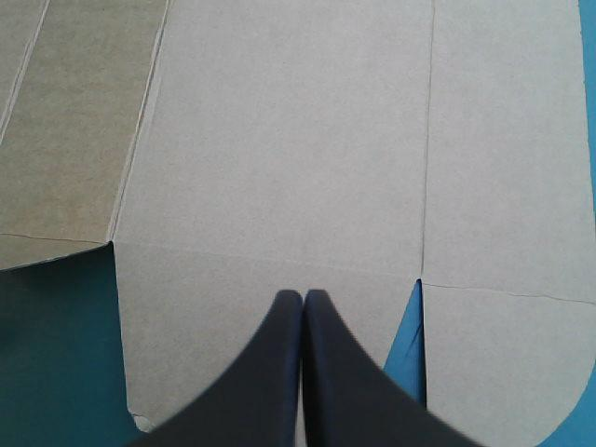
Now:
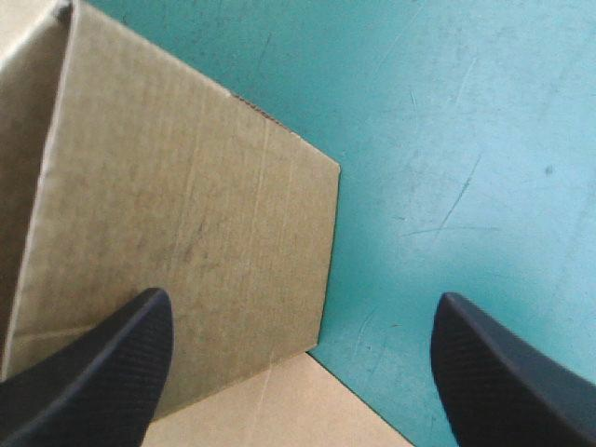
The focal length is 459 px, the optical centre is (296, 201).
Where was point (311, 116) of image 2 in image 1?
out of view
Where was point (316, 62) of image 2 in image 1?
out of view
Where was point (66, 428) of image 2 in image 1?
on the gripper
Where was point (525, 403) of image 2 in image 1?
on the gripper
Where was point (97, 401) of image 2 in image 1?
on the gripper
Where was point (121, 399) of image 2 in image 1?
on the gripper
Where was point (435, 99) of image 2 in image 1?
out of view
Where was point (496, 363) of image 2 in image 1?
on the gripper
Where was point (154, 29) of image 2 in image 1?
out of view
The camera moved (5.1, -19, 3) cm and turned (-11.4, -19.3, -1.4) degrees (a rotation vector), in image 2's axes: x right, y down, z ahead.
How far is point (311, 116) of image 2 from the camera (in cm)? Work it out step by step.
Same point in image 1: out of view, so can't triangulate
Depth by eye ≈ 27.2 cm
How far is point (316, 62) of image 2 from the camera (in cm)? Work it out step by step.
Same point in image 1: out of view, so can't triangulate
Depth by eye ≈ 27.4 cm
